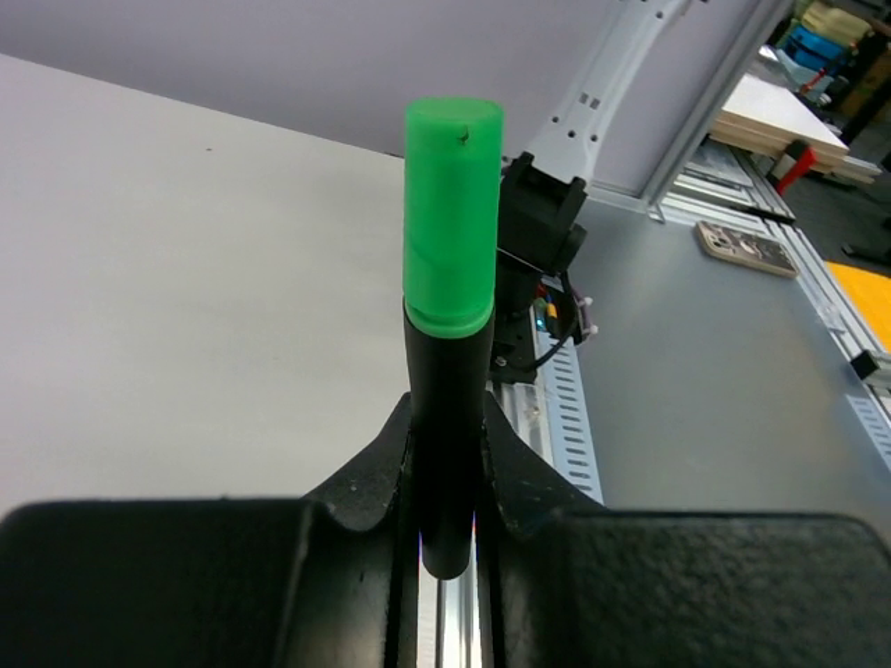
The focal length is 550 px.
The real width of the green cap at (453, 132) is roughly 1.4cm.
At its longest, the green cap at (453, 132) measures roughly 3.8cm.
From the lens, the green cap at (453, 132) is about 7.4cm away.
